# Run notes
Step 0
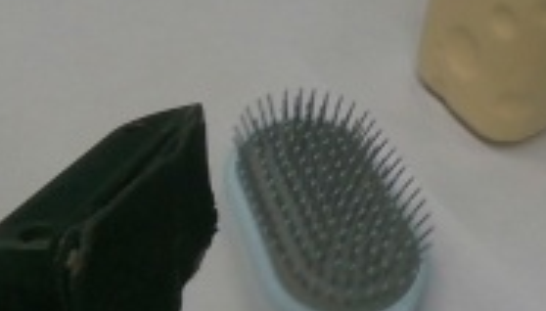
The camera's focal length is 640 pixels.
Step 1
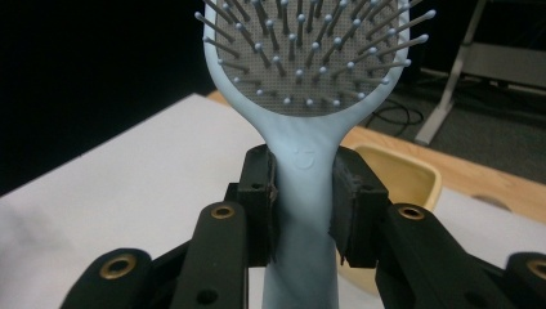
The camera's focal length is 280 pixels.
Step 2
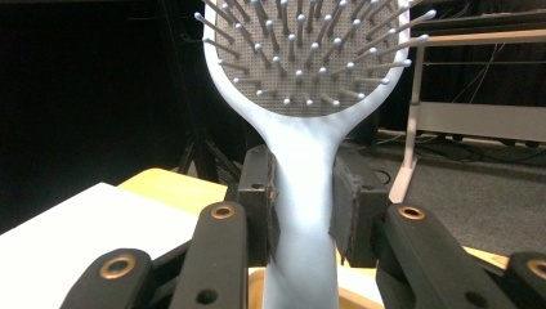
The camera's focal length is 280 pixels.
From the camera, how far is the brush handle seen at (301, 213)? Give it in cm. About 8.9 centimeters.
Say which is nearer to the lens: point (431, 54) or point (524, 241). Point (524, 241).
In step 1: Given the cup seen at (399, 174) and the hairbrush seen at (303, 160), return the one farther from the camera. The cup.
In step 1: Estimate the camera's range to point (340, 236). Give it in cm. About 8.1 centimeters.
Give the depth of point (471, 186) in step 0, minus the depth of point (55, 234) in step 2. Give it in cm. -4.8 centimeters.
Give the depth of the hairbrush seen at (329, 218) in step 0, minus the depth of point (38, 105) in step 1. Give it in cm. -58.0 centimeters.
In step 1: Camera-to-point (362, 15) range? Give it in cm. About 8.4 centimeters.
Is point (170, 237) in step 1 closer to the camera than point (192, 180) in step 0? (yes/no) No.
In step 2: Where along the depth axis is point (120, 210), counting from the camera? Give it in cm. About 39.6 centimeters.
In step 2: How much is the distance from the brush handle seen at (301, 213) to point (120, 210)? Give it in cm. About 38.5 centimeters.
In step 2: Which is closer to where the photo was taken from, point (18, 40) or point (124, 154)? Point (18, 40).
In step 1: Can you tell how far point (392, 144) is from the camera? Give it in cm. About 46.3 centimeters.
